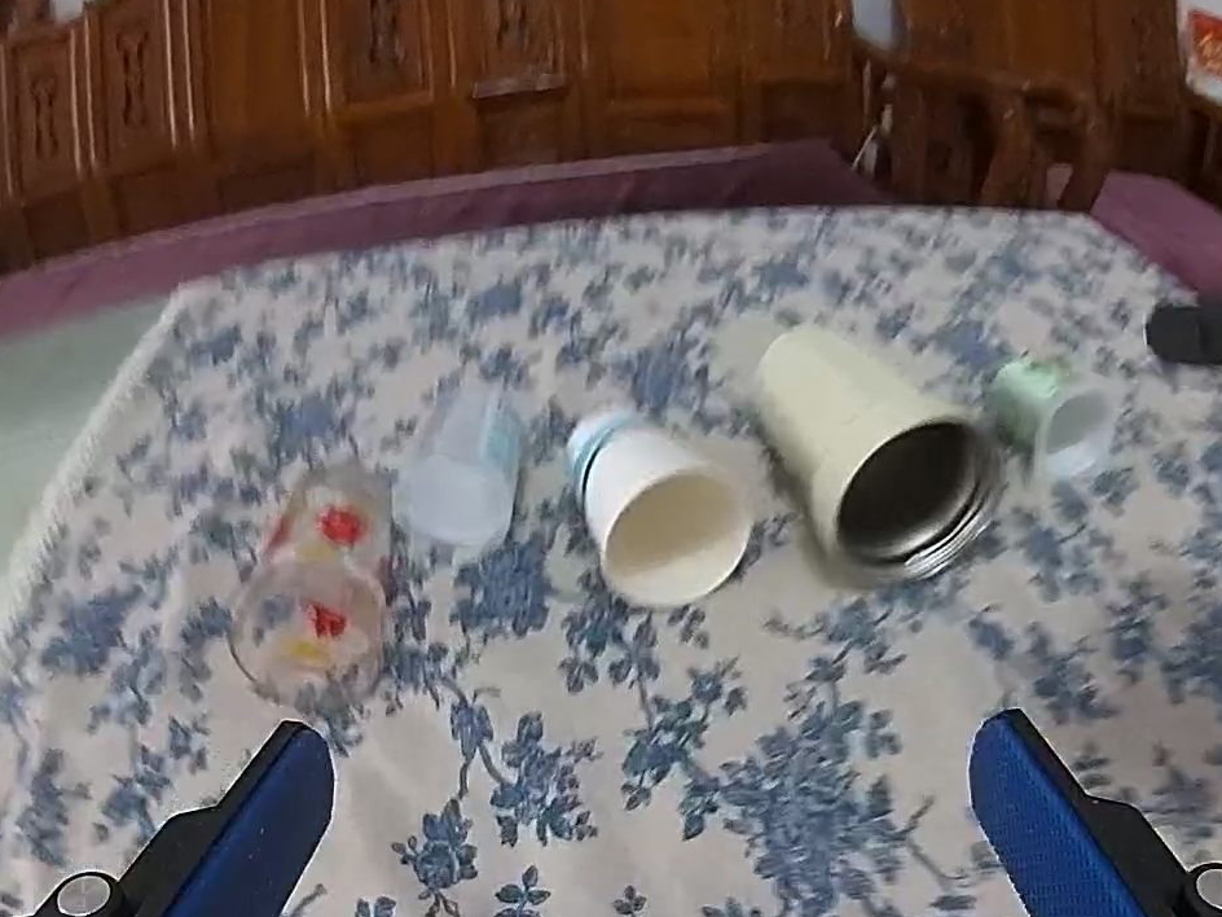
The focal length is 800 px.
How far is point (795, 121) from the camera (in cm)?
129.1
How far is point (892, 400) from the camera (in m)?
0.34
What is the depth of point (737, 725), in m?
0.31
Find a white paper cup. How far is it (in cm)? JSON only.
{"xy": [666, 516], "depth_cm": 34.5}
